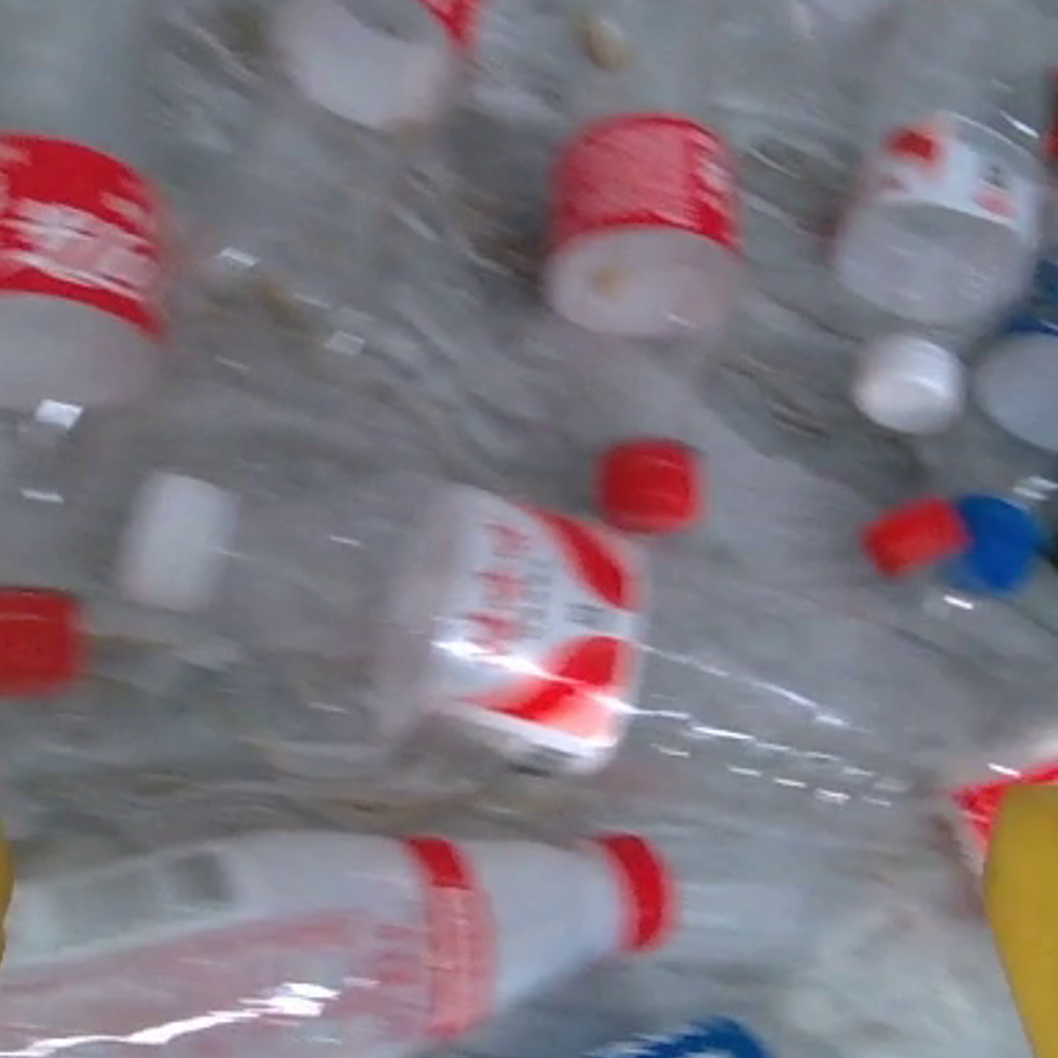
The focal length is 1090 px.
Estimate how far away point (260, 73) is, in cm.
37.3
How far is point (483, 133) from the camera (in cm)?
40.0
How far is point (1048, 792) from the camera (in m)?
0.085
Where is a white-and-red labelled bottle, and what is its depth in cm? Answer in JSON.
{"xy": [373, 28], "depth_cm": 33.5}
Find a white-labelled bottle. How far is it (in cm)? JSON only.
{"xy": [938, 235], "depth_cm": 39.7}
